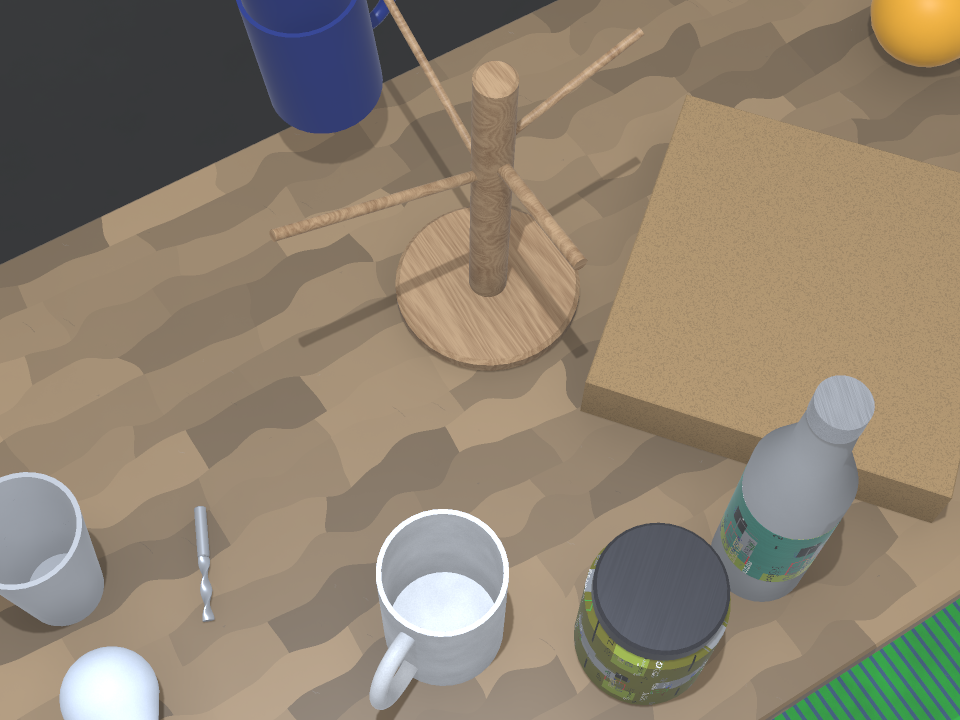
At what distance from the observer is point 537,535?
92.6cm

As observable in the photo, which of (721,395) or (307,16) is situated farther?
(307,16)

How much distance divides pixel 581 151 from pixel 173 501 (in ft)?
1.27

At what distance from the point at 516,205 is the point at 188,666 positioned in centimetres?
39.2

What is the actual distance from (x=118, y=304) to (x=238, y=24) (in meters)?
0.33

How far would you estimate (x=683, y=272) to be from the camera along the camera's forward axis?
0.96 meters

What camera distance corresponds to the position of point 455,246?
39.59 inches

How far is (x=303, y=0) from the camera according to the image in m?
0.98

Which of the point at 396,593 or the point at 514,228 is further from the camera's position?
the point at 514,228

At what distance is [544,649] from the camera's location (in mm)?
893

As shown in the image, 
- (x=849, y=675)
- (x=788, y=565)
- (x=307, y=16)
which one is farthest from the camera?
(x=849, y=675)

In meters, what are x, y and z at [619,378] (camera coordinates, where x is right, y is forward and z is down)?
(0.089, 0.927, 0.012)

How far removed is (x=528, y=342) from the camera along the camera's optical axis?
0.97m

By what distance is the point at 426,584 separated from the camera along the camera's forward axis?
907 mm

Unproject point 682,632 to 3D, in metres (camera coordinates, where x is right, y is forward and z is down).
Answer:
(0.110, 0.789, 0.148)

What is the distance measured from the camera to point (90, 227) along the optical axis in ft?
3.36

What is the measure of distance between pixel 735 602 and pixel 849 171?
0.31 meters
